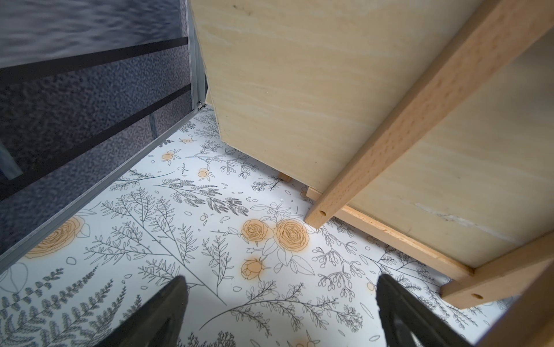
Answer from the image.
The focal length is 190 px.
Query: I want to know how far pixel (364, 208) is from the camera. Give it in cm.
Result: approximately 18.6 centimeters
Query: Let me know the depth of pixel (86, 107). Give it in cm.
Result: approximately 23.0 centimeters
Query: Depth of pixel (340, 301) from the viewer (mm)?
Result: approximately 175 millimeters
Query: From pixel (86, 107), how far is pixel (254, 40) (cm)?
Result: approximately 23.1 centimeters
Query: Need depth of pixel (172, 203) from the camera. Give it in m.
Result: approximately 0.213 meters
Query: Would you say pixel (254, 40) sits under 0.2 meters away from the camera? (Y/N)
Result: Y
